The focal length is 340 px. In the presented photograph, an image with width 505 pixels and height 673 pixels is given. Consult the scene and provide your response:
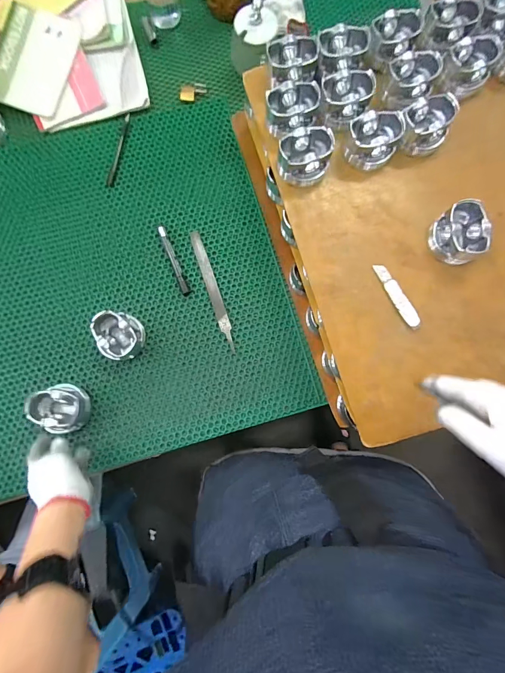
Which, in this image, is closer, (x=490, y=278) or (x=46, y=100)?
(x=490, y=278)

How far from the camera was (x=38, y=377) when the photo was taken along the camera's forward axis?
0.592 metres

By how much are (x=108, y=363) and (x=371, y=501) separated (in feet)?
1.562

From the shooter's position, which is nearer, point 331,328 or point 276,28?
point 331,328

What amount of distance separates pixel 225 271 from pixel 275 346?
168 millimetres

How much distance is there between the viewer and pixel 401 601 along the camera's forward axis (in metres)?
0.185

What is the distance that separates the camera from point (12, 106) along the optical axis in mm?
634

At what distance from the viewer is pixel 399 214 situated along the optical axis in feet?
1.749

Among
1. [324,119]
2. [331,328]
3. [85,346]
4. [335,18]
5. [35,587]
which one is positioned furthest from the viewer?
[335,18]

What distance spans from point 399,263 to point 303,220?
16.5 centimetres

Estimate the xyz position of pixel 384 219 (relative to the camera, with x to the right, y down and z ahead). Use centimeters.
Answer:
(21.0, -18.7, 53.4)

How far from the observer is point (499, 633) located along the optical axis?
0.509ft

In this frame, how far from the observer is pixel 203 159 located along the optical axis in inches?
25.72

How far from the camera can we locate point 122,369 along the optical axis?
0.599m

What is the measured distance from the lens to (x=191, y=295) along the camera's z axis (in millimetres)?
615

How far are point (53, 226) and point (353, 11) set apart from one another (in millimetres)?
771

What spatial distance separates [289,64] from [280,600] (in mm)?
666

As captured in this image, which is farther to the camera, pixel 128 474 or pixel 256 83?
pixel 128 474

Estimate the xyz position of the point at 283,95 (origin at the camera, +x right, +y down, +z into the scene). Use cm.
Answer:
(4.9, -37.3, 51.9)

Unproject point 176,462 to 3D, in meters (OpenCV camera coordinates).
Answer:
(-0.302, 0.499, 1.327)

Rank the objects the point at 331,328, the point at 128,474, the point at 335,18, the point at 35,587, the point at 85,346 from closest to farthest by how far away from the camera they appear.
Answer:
the point at 35,587 → the point at 331,328 → the point at 85,346 → the point at 335,18 → the point at 128,474

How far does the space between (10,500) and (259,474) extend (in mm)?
439

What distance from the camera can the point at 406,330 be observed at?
0.497 meters
